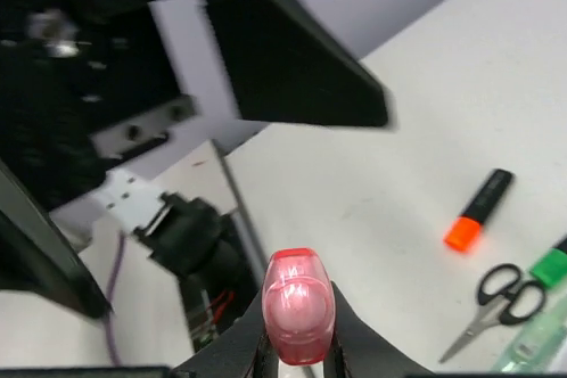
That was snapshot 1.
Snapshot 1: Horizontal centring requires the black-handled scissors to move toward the left.
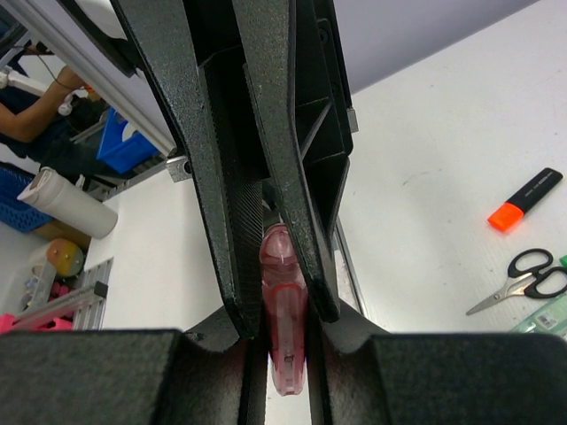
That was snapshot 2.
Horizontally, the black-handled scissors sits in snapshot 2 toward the right.
